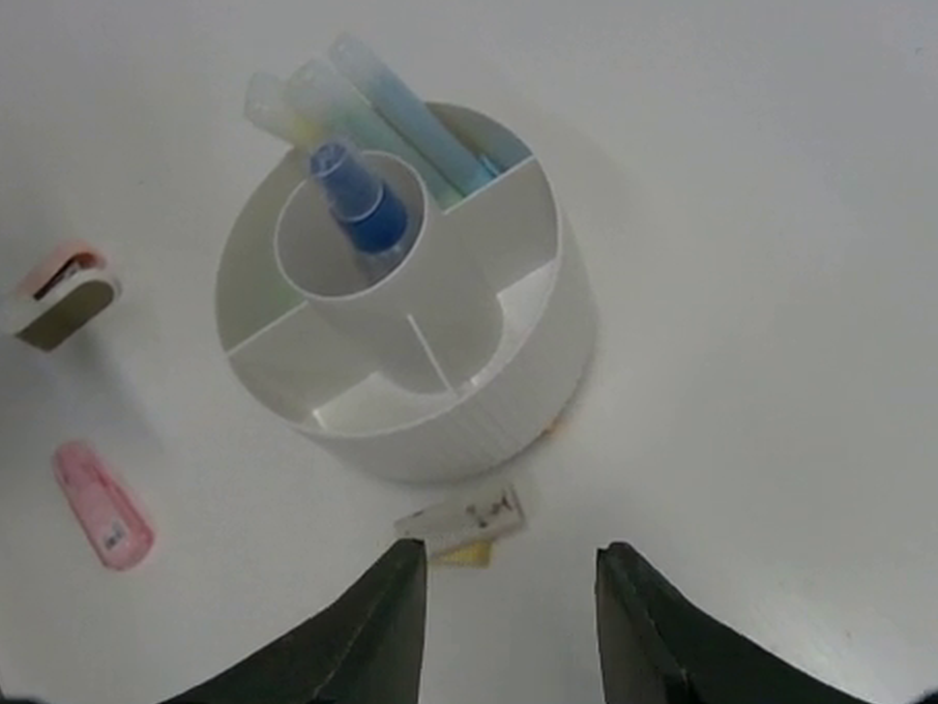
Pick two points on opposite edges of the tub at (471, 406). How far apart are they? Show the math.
Real size ≈ 14.4 cm
Edge pixels: (230, 367), (575, 248)
Size in pixels = √((575 - 230)² + (367 - 248)²) = 365 px
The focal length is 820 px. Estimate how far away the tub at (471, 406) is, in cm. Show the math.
Depth = focal length · real size / size in pixels = 820 · 14.4 / 365 = 32.4 cm
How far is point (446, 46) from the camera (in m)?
0.466
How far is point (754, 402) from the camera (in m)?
0.355
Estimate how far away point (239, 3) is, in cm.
52.4
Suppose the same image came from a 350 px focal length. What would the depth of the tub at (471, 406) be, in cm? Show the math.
Depth = focal length · real size / size in pixels = 350 · 14.4 / 365 = 13.8 cm
